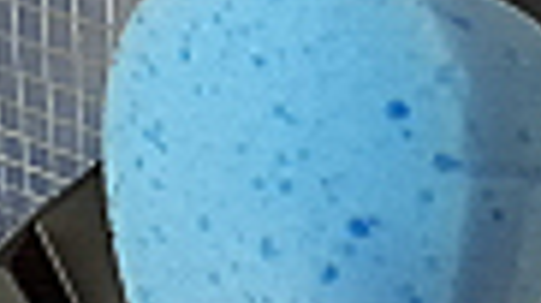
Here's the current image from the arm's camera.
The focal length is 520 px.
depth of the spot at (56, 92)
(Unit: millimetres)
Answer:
755 millimetres.
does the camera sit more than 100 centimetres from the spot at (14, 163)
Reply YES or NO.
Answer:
NO.
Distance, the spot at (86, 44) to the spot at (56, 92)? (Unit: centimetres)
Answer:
9.9 centimetres.
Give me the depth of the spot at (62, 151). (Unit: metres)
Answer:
0.795 metres.
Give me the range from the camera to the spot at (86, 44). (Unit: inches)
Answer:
27.7 inches.
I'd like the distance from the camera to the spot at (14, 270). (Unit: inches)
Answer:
19.6 inches.
